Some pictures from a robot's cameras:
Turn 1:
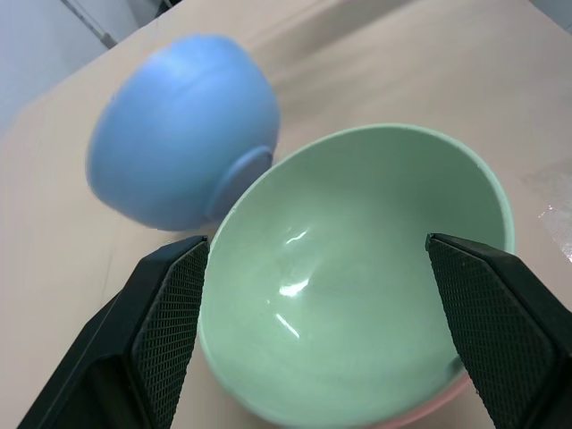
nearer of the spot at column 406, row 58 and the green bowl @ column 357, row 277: The green bowl @ column 357, row 277.
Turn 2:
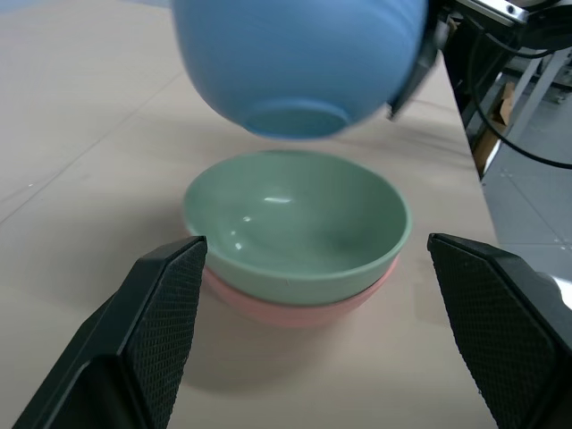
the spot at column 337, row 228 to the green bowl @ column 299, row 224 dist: 1.2 inches.
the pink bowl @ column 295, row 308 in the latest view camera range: 7.1 inches.
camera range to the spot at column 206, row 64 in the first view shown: 7.5 inches.
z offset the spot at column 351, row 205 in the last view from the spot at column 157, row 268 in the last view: 7.1 inches.
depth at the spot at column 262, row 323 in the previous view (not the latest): 7.1 inches.
